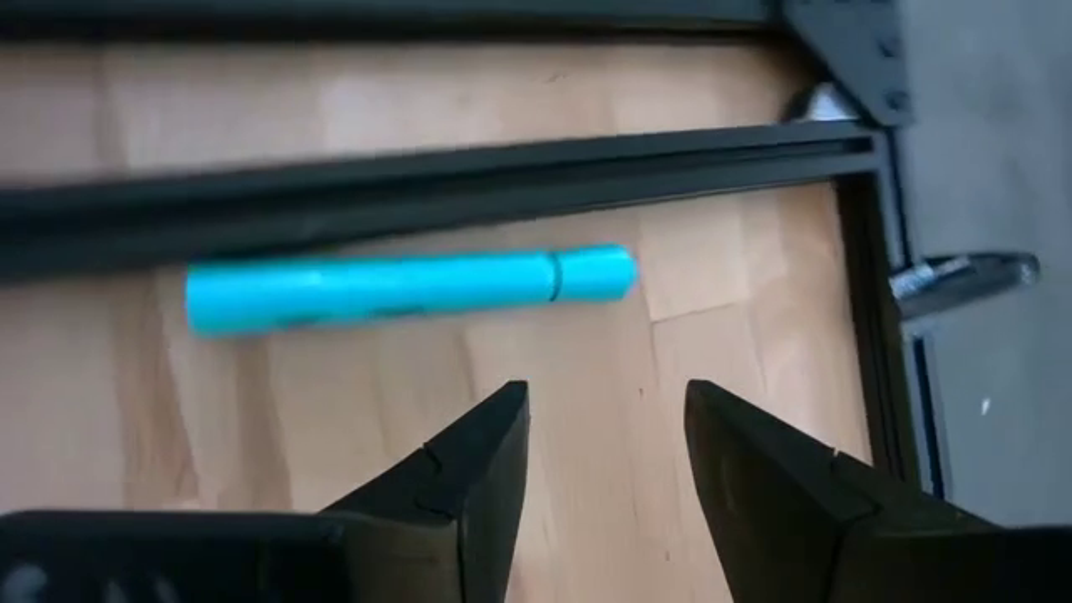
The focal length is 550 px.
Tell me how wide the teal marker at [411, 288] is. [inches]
approximately 0.6 in

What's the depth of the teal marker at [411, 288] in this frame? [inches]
approximately 5.6 in

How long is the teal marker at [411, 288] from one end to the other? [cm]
approximately 12.1 cm

